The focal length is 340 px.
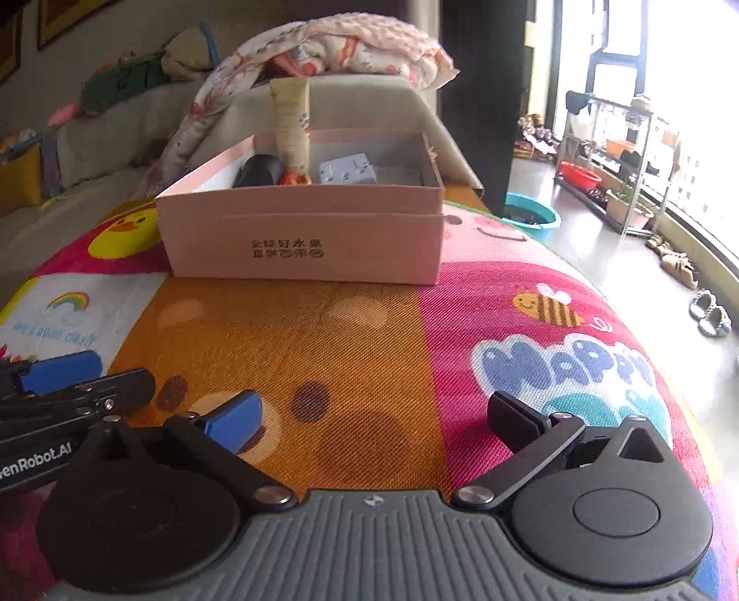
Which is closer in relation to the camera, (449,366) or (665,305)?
(449,366)

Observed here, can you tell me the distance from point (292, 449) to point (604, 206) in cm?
241.3

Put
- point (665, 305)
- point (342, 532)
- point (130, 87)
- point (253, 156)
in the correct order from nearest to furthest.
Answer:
point (342, 532)
point (253, 156)
point (130, 87)
point (665, 305)

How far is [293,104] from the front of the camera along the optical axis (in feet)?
0.984

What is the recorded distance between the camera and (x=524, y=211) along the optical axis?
1.432m

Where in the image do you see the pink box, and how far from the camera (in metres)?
(300, 231), 0.210 metres

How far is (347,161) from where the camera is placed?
320 mm

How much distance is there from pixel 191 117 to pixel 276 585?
59.8 centimetres

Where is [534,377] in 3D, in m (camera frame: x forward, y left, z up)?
(0.166, -0.085, -0.034)

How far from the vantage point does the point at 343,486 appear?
12.6 cm

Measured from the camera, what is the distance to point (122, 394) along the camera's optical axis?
131 millimetres

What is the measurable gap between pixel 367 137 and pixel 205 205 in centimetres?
21.7

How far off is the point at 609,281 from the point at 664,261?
1.684ft

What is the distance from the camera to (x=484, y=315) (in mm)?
205

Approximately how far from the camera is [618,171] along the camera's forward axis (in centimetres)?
172.1

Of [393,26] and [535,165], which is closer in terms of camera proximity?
[393,26]

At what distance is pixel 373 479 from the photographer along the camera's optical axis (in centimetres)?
12.9

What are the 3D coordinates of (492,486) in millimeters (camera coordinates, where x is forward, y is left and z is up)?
(59, -23, -34)
